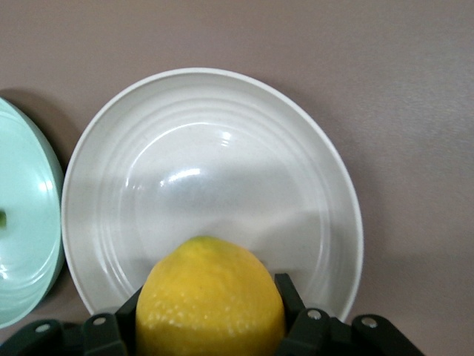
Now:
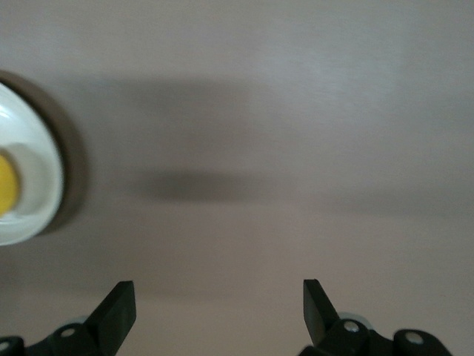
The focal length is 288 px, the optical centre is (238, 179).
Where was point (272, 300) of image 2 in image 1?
out of view
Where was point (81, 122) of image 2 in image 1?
[345, 124]
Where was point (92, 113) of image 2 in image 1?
[367, 103]
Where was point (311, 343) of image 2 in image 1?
on the gripper
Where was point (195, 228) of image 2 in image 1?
out of view
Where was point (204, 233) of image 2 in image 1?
out of view
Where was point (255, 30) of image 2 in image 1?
out of view
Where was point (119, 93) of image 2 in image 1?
[426, 51]
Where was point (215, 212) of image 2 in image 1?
out of view
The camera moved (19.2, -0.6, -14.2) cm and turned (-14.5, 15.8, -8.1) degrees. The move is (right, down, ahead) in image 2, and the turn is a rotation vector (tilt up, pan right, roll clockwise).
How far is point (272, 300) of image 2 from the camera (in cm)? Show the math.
In image 1: out of view, so can't triangulate
Estimated depth ≈ 35.5 cm
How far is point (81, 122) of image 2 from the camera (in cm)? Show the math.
In image 1: (345, 124)
Lens distortion: small
Without the rotation = (345, 124) rotated by (14.5, -15.8, 8.1) degrees = (277, 60)
Disparity in x = 277 - 81 = 196 px
Pixels from centre = 277 - 238 = 39 px
Depth = (focal length · move right - pixels from centre · move ahead) / disparity = (288 · 19.2 - 39 · (-14.2)) / 196 = (5529.6 - (-553.8)) / 196 = 6083.4 / 196 = 31.0 cm
